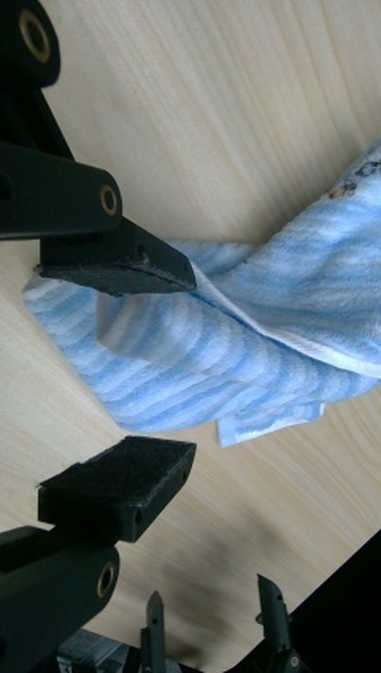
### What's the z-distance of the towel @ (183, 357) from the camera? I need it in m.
0.130 meters or so.

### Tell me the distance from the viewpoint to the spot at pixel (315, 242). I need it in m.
It's about 0.166 meters away.

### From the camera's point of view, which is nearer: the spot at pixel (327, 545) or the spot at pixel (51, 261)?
The closer one is the spot at pixel (51, 261).

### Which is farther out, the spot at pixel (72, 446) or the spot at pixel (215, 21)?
Farther: the spot at pixel (72, 446)

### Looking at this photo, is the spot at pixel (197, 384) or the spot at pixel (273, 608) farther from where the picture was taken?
Looks like the spot at pixel (273, 608).

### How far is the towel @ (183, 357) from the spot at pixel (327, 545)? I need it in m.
Looks like 0.317 meters.

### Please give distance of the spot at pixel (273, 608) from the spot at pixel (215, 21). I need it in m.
That's roughly 0.350 meters.

